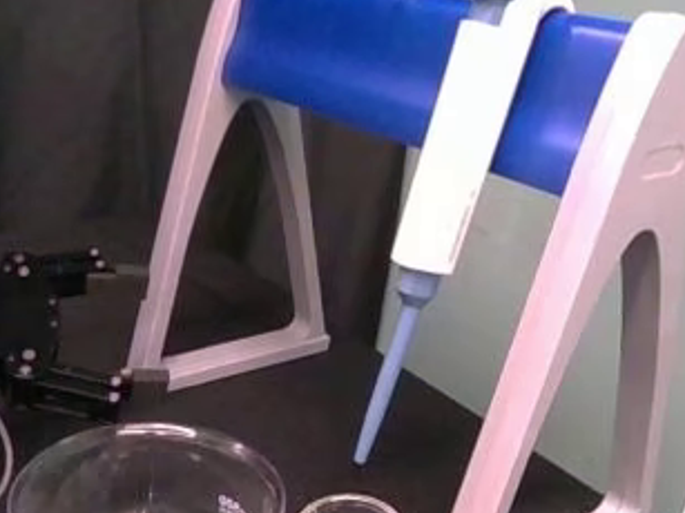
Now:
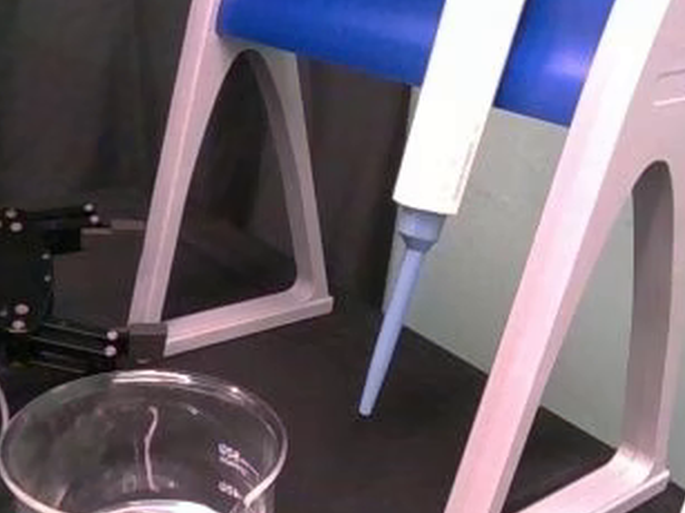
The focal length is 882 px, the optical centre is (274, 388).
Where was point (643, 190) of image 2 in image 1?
[632, 256]
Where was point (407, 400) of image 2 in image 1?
[402, 445]
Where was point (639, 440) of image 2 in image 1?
[625, 490]
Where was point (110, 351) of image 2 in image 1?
[114, 396]
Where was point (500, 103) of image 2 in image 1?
[496, 170]
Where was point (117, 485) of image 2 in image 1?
out of view
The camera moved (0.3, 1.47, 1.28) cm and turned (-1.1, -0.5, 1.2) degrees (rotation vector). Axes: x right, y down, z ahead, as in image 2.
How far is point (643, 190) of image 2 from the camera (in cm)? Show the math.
In image 1: (632, 256)
Lens distortion: small
Corrected for the turn = (632, 256) rotated by (1.1, 0.5, -1.2) degrees = (639, 231)
Shift in y = 231 - 190 = 41 px
Pixels from centre = 231 - 388 = -157 px
Depth = (focal length · move down - pixels from centre · move ahead) / shift = (882 · 1.47 - (-157) · 1.28) / 41 = (1296.54 - (-200.96)) / 41 = 1497.5 / 41 = 36.5 cm
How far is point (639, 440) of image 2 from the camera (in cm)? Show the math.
In image 1: (625, 490)
Lens distortion: small
Corrected for the turn = (625, 490) rotated by (1.1, 0.5, -1.2) degrees = (635, 466)
Shift in y = 466 - 440 = 26 px
Pixels from centre = 466 - 388 = 78 px
Depth = (focal length · move down - pixels from centre · move ahead) / shift = (882 · 1.47 - 78 · 1.28) / 26 = (1296.54 - 99.84) / 26 = 1196.7 / 26 = 46.0 cm
